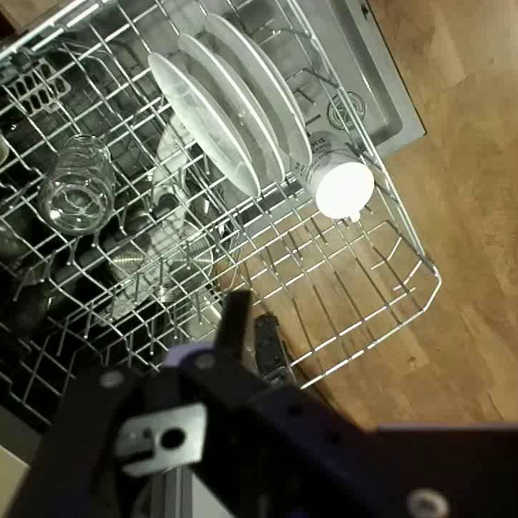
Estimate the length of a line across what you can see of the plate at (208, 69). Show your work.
Real size ≈ 17.5 cm
Opposite edges: (190, 35), (283, 178)
Size in pixels = √((283 − 190)² + (178 − 35)²) = 171 px
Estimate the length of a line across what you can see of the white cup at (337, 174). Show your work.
Real size ≈ 7.5 cm
Opposite edges: (314, 198), (356, 156)
Size in pixels = √((356 − 314)² + (198 − 156)²) = 59 px
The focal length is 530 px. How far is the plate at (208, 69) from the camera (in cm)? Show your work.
Distance from the camera = focal length × real size / size in pixels = 530 × 17.5 / 171 = 54.2 cm
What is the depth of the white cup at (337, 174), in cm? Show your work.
Distance from the camera = focal length × real size / size in pixels = 530 × 7.5 / 59 = 67.4 cm
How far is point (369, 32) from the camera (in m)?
1.02
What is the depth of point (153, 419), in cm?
11.0
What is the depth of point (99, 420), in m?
0.10
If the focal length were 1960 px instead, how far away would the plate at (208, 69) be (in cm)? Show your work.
Distance from the camera = focal length × real size / size in pixels = 1960 × 17.5 / 171 = 200.6 cm
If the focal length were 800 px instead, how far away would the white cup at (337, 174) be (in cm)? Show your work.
Distance from the camera = focal length × real size / size in pixels = 800 × 7.5 / 59 = 101.7 cm
